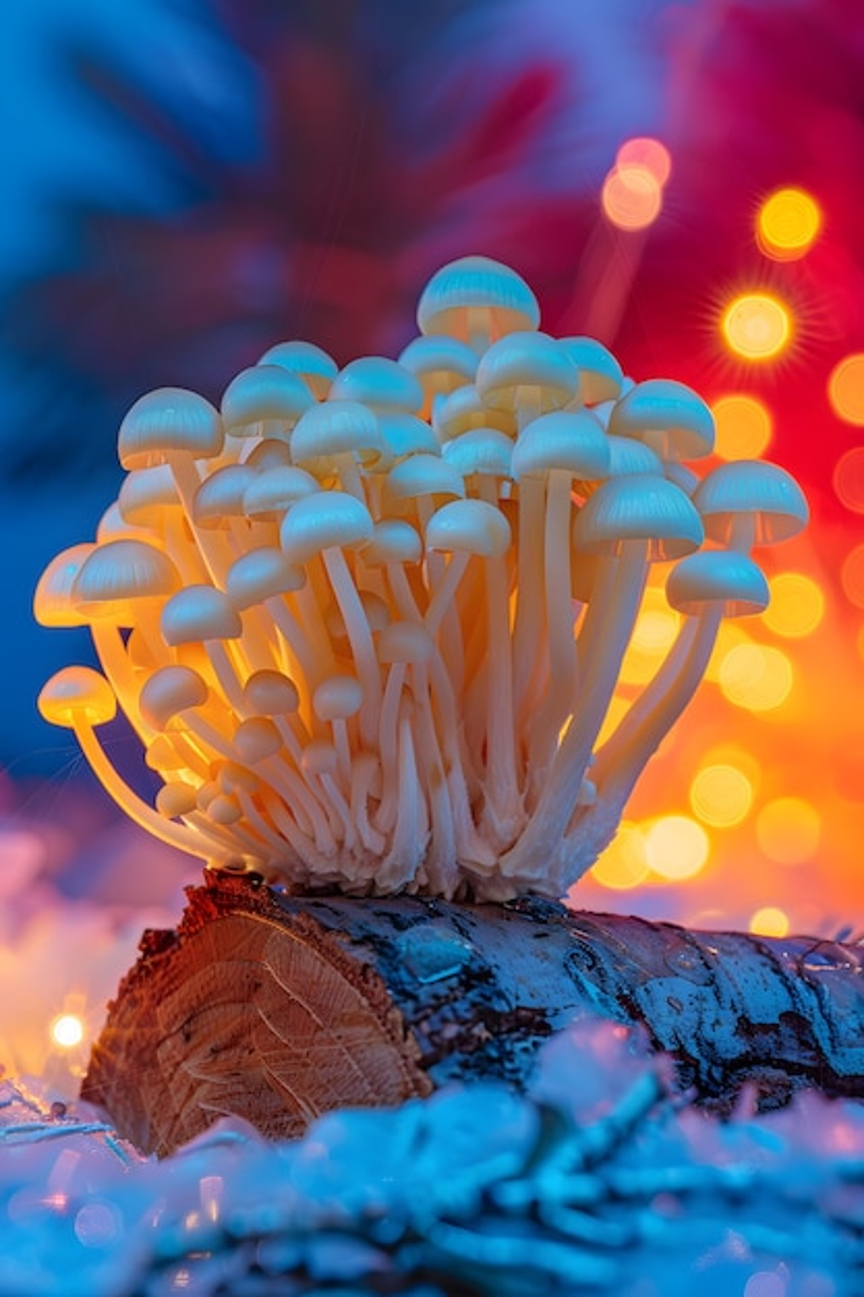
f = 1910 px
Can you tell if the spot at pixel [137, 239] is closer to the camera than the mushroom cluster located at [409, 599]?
no

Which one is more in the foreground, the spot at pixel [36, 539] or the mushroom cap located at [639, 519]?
the mushroom cap located at [639, 519]

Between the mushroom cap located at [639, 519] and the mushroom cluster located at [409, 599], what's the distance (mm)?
37 millimetres

